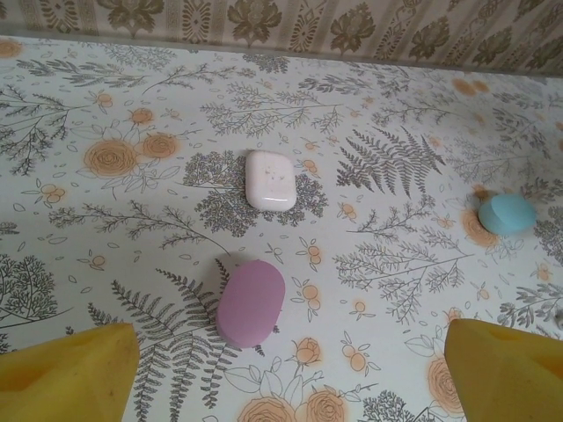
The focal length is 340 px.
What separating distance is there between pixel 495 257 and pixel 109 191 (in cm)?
36.9

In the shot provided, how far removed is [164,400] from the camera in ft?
0.680

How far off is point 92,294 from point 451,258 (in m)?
0.308

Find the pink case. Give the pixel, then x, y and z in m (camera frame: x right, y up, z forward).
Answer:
[251,301], at (-0.022, -0.060, 0.229)

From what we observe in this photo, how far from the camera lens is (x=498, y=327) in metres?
0.082

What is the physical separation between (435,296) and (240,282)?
0.586ft

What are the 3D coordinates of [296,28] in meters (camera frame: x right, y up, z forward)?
(0.016, 0.243, 0.452)

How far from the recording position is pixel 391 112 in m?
0.431

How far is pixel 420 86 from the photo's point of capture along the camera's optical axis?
19.09 inches

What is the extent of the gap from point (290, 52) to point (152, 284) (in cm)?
36.3

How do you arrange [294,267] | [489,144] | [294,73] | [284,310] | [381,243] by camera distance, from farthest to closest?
[489,144], [294,73], [381,243], [294,267], [284,310]

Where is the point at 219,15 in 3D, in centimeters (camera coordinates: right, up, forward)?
(-7.8, 23.7, 41.0)

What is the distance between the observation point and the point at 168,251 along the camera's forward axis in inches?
10.13

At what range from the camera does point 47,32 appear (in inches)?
14.20

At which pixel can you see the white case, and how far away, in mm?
(270, 180), 293 mm

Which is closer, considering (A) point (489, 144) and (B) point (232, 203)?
(B) point (232, 203)

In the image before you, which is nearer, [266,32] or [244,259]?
[244,259]

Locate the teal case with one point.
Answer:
(508, 214)

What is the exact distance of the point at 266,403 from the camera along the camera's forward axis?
0.221 m

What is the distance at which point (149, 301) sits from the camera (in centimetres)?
23.5
